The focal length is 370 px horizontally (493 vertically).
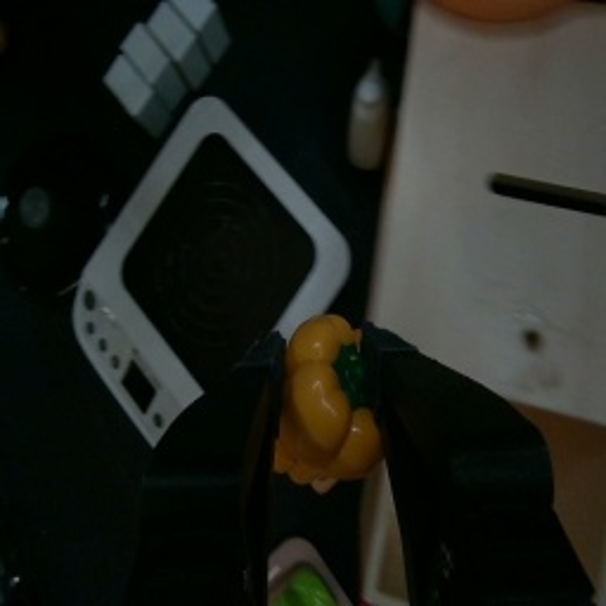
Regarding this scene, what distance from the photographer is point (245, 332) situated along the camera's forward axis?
1.012 ft

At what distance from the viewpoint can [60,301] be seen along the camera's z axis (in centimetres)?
34.8

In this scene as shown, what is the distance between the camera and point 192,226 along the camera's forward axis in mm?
326

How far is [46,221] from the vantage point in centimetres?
34.2
